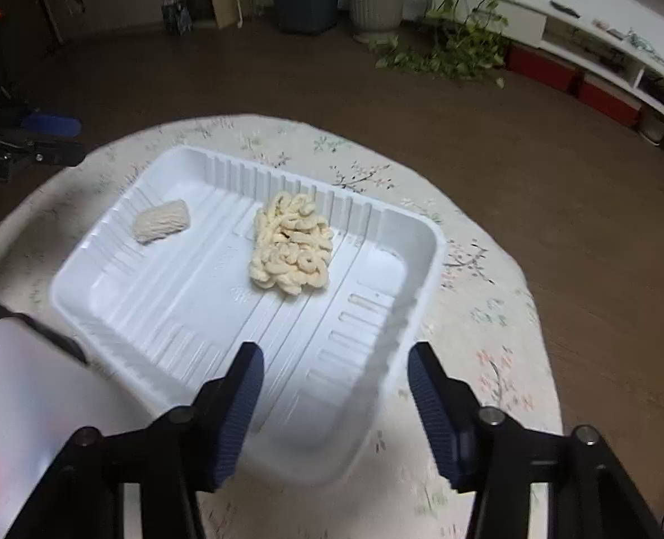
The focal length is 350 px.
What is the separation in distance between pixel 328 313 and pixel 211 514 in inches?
6.25

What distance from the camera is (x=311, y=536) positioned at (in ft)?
0.518

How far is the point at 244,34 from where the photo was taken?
65.55 inches

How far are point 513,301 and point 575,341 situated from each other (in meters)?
0.641

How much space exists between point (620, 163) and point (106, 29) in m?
4.212

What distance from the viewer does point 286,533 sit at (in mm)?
159

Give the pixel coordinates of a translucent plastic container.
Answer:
[14,412]

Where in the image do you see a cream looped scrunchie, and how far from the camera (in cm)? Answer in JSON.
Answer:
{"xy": [291, 250], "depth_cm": 22.2}

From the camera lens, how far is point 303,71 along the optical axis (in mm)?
1320

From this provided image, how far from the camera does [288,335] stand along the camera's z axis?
0.228 metres

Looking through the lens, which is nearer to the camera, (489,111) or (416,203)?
(416,203)

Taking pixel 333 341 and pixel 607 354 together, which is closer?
pixel 333 341

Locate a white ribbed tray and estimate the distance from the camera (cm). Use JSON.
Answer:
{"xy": [389, 233], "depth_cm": 25.2}

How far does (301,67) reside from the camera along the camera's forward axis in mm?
1343

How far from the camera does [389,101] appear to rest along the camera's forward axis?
1156 millimetres

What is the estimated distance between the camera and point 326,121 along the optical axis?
3.644ft

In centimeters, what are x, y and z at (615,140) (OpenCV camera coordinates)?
(124.8, -56.2, 104.3)

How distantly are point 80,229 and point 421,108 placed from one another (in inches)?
45.58

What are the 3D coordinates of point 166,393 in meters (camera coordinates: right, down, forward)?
(-0.101, 0.076, 0.184)

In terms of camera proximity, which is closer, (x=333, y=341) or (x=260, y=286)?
(x=333, y=341)
